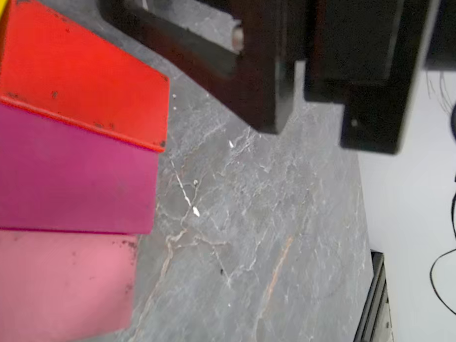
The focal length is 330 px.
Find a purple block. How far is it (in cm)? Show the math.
Pixel: (45, 175)
Edges: (51, 229), (61, 122)
Span in pixels = √((61 − 51)² + (229 − 122)²) = 107 px
True span ≈ 2.8 cm
Depth = focal length × true span ÷ span in pixels = 330 × 2.8 ÷ 107 = 8.6 cm
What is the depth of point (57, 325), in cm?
9.0
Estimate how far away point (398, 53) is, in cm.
6.6
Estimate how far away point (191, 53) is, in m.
0.10
